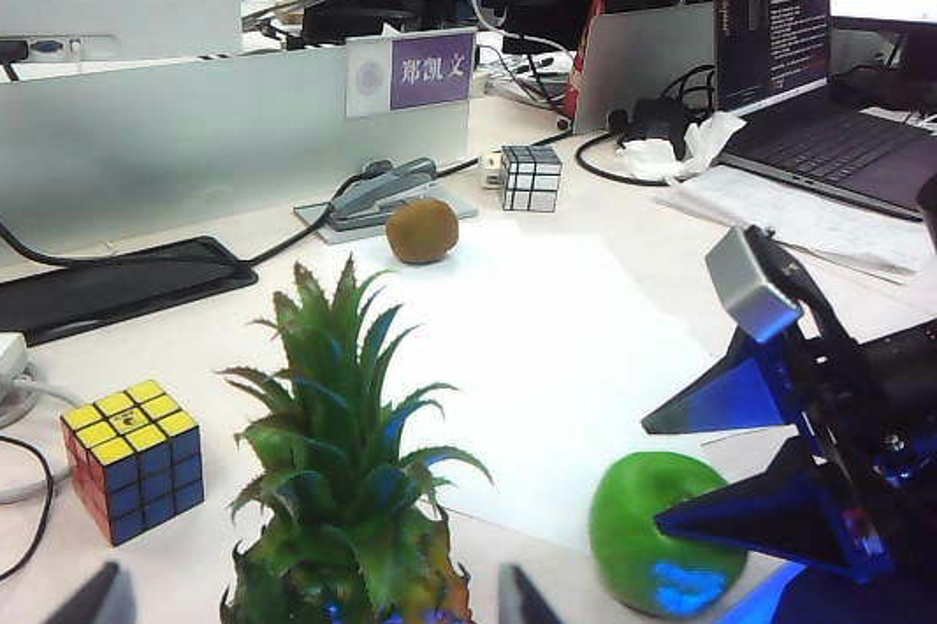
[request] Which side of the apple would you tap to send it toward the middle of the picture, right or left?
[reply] right
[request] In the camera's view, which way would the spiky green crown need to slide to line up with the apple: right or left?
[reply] right
